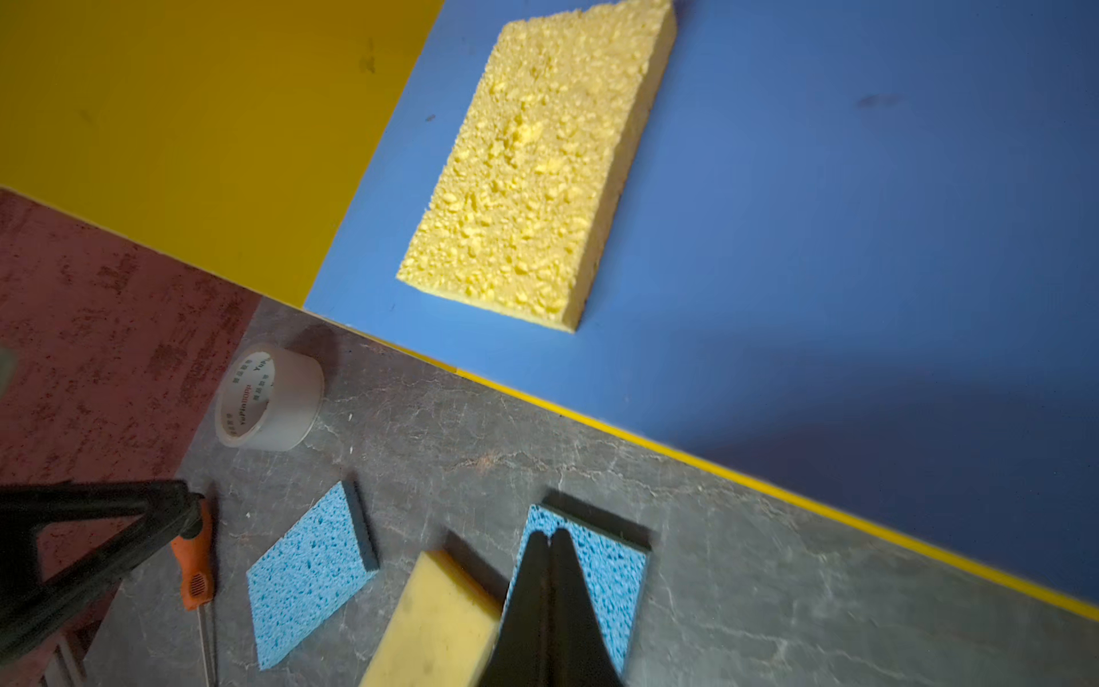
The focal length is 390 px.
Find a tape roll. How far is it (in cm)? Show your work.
Pixel: (249, 390)
Edges: (219, 387), (317, 413)
Size in pixels = √((317 - 219)² + (413 - 387)²) = 101 px
Real size ≈ 10.3 cm
Depth = focal length · real size / size in pixels = 390 · 10.3 / 101 = 39.8 cm
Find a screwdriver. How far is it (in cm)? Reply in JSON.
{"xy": [189, 547], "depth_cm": 36.6}
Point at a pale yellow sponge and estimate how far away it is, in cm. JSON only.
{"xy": [505, 249], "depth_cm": 13.3}
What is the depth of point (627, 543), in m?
0.23
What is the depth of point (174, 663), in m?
0.36
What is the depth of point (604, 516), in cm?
24.5
